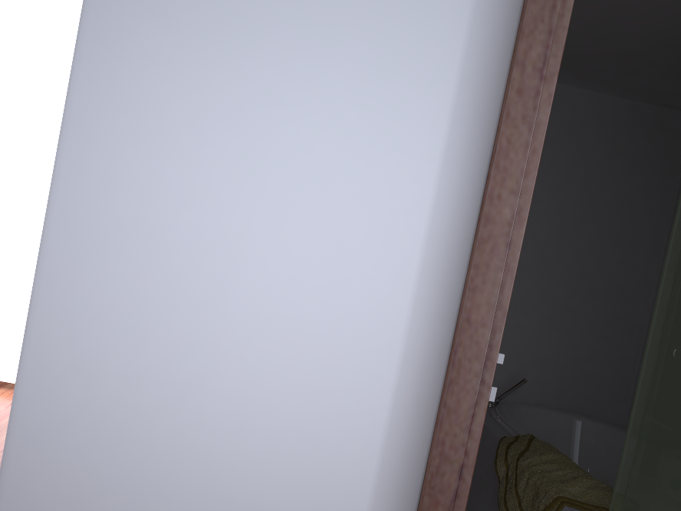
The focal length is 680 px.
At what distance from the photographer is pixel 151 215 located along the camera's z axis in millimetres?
1174

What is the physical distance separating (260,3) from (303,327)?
1.85 feet

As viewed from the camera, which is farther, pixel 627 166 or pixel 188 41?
pixel 627 166

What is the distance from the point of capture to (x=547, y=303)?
13.1ft

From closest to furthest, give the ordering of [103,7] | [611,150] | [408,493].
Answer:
1. [103,7]
2. [408,493]
3. [611,150]

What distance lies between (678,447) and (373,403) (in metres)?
1.21

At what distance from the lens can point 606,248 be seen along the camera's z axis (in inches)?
157

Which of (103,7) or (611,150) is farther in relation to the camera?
(611,150)

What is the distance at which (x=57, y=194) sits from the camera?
1160mm

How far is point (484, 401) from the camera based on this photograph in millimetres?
1190

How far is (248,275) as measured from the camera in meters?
1.19

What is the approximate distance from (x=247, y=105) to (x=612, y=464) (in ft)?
10.8

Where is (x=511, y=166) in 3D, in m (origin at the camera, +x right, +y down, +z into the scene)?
(0.29, -0.15, 1.17)

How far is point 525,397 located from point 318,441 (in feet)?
9.98

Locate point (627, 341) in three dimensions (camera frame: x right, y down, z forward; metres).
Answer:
(1.70, 0.51, 4.03)

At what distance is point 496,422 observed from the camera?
346 cm

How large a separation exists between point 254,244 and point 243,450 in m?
0.37

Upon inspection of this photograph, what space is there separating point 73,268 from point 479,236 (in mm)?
701

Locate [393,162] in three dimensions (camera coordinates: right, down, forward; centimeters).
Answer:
(9, -16, 120)

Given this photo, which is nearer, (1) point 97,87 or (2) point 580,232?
(1) point 97,87

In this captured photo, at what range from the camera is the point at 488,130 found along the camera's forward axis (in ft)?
3.99

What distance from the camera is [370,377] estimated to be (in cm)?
122

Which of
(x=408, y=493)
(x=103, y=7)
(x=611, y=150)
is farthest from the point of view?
(x=611, y=150)
